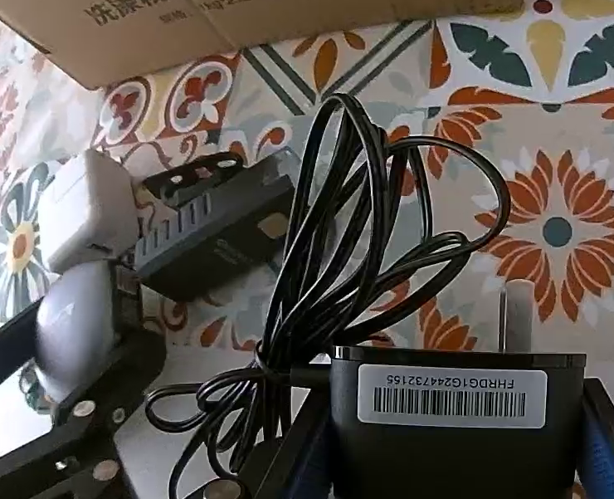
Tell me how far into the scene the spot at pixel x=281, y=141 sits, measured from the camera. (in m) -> Roughly 0.204 m
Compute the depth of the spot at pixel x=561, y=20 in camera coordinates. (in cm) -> Roughly 17.0 cm
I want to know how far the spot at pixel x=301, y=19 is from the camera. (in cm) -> Roughly 20.1 cm
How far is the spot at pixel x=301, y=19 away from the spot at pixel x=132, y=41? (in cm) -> Roughly 8.4 cm
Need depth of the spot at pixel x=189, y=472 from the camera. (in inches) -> Roughly 7.1 in
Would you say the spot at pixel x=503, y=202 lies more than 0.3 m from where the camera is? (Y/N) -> N
